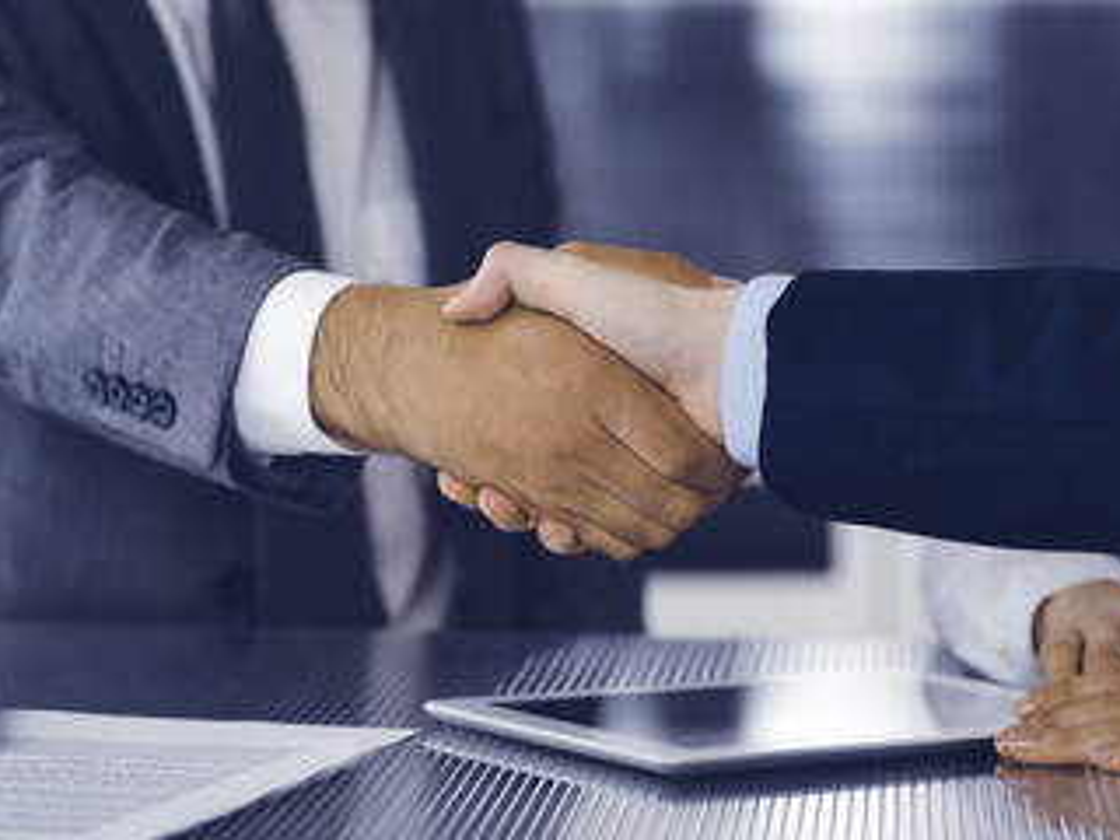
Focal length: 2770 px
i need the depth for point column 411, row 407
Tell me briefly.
Point column 411, row 407 is at a depth of 1.39 metres.
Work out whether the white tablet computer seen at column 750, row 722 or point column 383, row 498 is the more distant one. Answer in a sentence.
Comparing how far the white tablet computer seen at column 750, row 722 and point column 383, row 498 are from the camera, the farther is point column 383, row 498.
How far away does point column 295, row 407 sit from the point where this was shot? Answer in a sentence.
Looking through the camera, point column 295, row 407 is about 1.41 metres away.
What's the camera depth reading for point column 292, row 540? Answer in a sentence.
From the viewpoint of this photo, point column 292, row 540 is 1.55 metres away.
